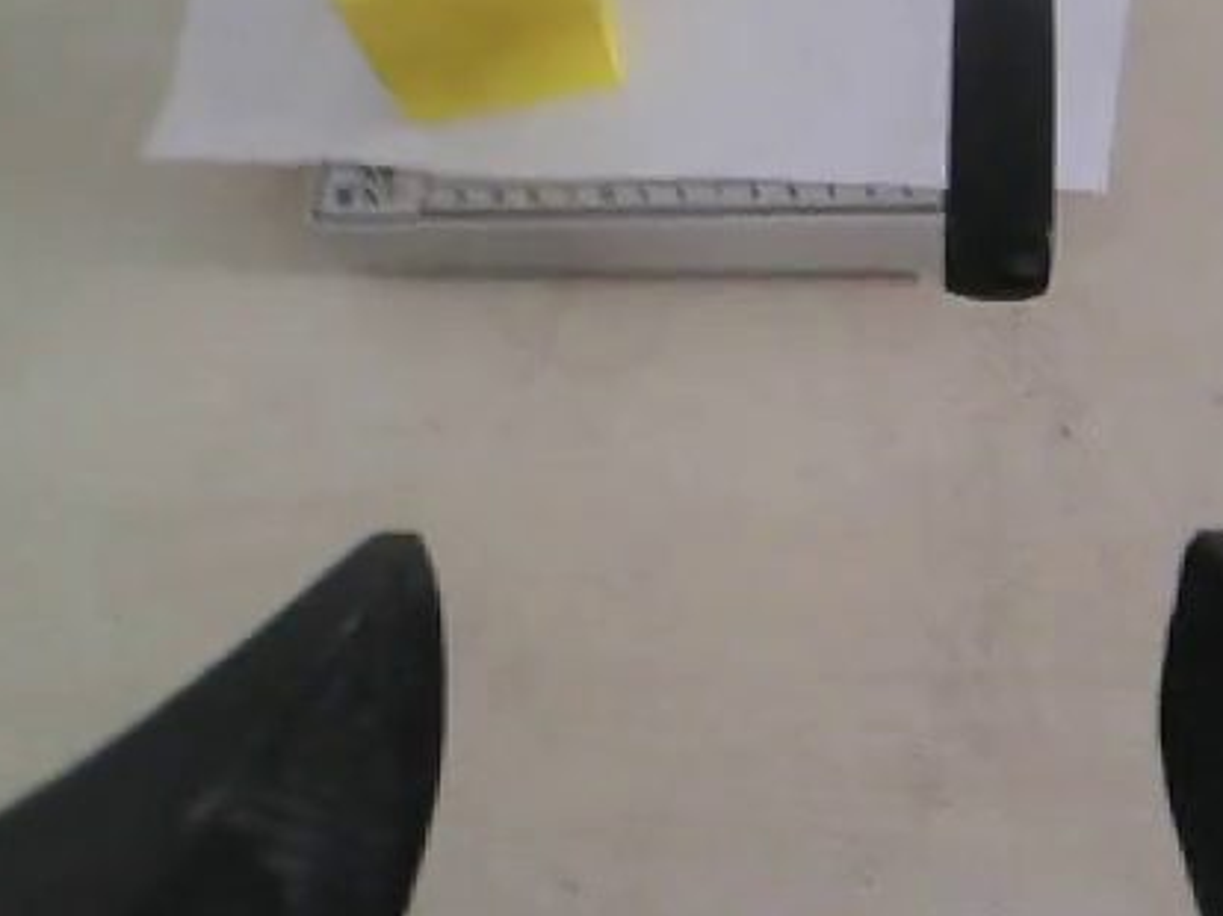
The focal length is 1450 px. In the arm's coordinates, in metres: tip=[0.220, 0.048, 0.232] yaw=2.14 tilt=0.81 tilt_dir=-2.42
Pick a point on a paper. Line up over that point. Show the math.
Paper: at (781, 4)
Going straight down, the gripper lands at: (946, 835)
Gap right in the picture ≈ -0.039 m
Gap up in the picture ≈ 0.212 m
Picture right, in the arm's axes = (cos(yaw), sin(yaw)) = (cos(2.14), sin(2.14)) = (-0.539, 0.842)
Picture up, in the arm's axes = (-sin(yaw), cos(yaw)) = (-0.842, -0.539)
Move = gap right × picture right + gap up × picture up = -0.039 × (-0.539, 0.842) + 0.212 × (-0.842, -0.539) = (-0.157, -0.147) m
Goal = tip + move = (0.220, 0.048) + (-0.157, -0.147) = (0.063, -0.099) m
Length of the move = √((-0.157)² + (-0.147)²) = 0.215 m
Already lined up (within 0.02 m)? 0.215 ≥ 0.02, so no
